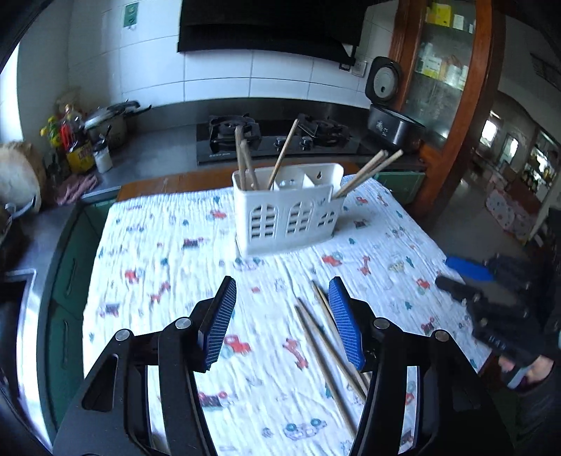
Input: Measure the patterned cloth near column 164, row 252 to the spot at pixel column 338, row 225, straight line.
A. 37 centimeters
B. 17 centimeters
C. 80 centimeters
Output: A
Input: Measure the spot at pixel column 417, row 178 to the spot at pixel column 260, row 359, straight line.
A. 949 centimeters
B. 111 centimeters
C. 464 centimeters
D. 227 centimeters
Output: B
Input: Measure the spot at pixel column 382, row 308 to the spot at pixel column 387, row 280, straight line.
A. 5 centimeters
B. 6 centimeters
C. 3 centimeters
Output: B
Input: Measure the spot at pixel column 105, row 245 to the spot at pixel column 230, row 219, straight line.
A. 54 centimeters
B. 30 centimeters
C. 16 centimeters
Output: B
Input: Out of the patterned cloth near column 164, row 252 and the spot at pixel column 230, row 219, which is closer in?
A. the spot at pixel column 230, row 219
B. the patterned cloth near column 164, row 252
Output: B
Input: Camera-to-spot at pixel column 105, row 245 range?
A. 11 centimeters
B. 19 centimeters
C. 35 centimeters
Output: C
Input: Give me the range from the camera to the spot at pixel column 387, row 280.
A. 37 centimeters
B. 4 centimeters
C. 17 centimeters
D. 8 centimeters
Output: A
